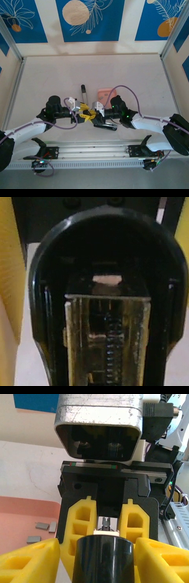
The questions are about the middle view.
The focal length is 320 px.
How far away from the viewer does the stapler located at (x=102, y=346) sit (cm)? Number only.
5.0
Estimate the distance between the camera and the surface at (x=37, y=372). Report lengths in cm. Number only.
27.9
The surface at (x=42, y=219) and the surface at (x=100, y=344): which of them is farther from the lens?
surface at (x=42, y=219)
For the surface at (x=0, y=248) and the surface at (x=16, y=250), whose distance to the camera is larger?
surface at (x=16, y=250)
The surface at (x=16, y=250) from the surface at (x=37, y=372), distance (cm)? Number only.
20.7
